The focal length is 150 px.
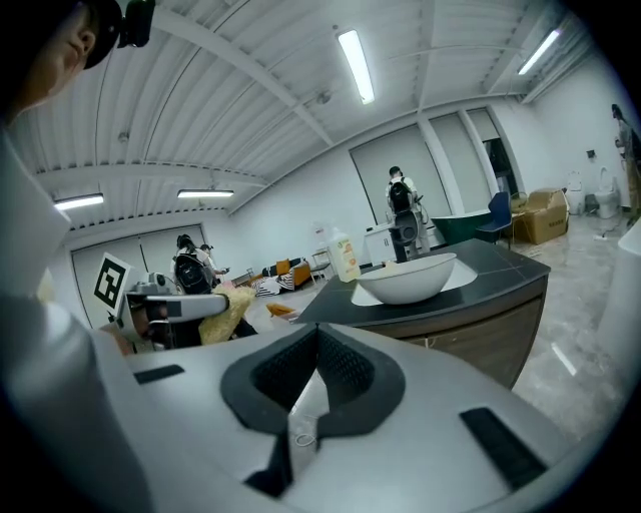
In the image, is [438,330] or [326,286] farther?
[326,286]

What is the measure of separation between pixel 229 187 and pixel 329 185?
260.8 centimetres

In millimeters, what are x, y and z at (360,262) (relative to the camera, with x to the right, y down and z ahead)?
(911, 233, 3385)

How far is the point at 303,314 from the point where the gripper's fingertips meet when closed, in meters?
0.498

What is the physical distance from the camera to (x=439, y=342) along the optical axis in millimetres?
307

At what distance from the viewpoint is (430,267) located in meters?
0.292

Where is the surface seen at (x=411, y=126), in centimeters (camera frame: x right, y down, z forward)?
(194.7, -268.4, 238.4)

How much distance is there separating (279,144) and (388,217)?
2615 mm

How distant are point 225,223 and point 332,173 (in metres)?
3.833

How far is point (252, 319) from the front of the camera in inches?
100.92

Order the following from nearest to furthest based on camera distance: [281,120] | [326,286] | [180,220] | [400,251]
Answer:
[400,251] < [326,286] < [281,120] < [180,220]

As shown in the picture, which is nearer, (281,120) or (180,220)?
(281,120)

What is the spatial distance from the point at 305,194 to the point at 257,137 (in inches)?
66.58

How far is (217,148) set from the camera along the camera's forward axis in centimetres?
195.1

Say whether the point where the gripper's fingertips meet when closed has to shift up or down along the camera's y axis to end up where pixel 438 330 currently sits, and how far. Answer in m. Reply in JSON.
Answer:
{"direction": "down", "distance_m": 0.145}

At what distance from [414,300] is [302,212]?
357.0cm

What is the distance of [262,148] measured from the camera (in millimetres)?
2509

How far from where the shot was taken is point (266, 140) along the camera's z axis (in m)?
2.320

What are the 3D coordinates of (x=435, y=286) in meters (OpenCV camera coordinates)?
(0.281, 0.084, 0.313)

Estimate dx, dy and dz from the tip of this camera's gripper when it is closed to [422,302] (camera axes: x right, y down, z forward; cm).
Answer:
(28.3, 8.3, 24.6)

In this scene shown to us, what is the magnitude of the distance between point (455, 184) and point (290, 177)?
3.691 m

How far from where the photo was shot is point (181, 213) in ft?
10.995

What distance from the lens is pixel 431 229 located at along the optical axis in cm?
248.0

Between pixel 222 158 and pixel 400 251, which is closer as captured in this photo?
pixel 400 251

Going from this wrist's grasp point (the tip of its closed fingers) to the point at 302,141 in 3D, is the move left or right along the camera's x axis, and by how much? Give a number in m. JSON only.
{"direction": "left", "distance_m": 0.353}

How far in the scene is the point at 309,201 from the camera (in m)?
3.548

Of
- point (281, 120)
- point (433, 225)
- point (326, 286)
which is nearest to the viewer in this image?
point (326, 286)
